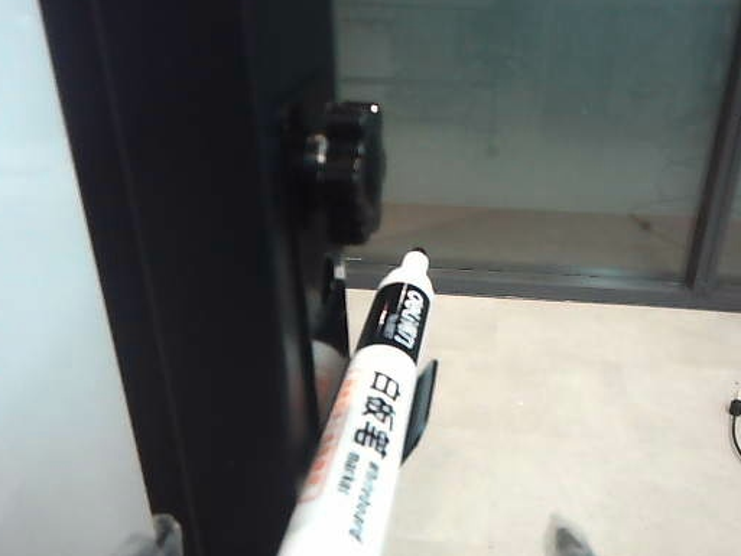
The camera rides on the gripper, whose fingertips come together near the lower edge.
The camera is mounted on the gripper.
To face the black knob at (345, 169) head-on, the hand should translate 0.1 in left and 1.9 in up.
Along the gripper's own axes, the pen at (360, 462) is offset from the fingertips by 0.1 in left, 0.1 in up and 0.5 in forward.
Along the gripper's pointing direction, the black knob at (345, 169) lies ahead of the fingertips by 0.9 in.
